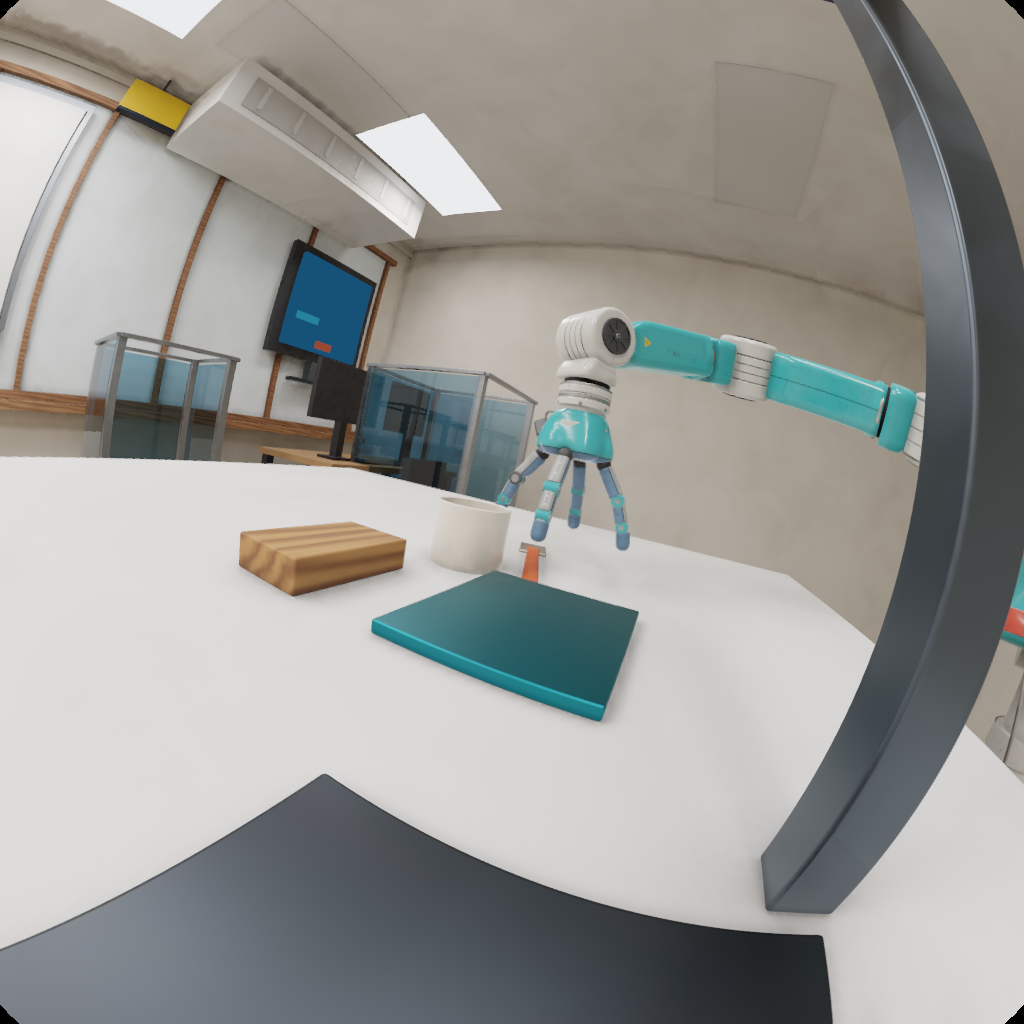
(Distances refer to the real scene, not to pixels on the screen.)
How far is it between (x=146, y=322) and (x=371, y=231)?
180.2 centimetres

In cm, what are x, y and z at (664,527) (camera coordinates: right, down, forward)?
(115.2, 11.7, 309.7)

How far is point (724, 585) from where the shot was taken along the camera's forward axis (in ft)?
1.890

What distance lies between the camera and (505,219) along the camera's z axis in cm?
299.7

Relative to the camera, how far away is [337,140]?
1798 millimetres

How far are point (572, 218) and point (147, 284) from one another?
305.3 cm

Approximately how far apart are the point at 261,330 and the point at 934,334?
3445mm

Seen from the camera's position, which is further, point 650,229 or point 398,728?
point 650,229

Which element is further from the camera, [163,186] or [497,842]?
[163,186]

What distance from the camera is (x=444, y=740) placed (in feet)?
0.512

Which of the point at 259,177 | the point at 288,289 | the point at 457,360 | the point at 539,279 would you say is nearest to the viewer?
the point at 259,177

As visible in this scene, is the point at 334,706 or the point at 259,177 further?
the point at 259,177

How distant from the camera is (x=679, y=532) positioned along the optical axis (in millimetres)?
3056

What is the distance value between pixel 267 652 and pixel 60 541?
23.3 centimetres

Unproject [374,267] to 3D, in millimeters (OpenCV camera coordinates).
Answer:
(-1289, -2292, 3427)

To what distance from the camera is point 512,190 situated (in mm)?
2540

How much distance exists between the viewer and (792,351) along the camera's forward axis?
8.662 ft

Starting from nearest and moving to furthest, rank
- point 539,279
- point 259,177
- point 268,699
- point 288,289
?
1. point 268,699
2. point 259,177
3. point 288,289
4. point 539,279

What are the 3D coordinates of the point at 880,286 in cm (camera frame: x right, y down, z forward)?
(284.9, -174.4, 210.7)

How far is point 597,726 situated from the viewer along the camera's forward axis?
186 mm

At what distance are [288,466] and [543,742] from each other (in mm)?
996

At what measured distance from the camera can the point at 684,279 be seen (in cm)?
291.1

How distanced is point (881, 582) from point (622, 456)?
7.804 feet
